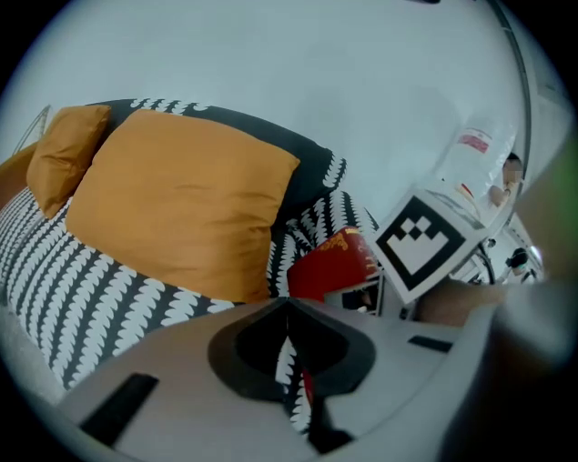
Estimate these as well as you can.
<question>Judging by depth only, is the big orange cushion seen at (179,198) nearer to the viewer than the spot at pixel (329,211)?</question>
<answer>yep</answer>
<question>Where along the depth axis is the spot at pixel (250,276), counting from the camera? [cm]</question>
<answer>21.1 centimetres</answer>
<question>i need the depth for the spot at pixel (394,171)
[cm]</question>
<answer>48.5 centimetres</answer>
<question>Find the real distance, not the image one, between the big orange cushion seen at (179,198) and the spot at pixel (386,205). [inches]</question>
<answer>30.7 inches</answer>
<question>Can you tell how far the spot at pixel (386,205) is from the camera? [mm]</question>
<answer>596 millimetres</answer>
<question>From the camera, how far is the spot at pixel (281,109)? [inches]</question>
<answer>13.1 inches</answer>
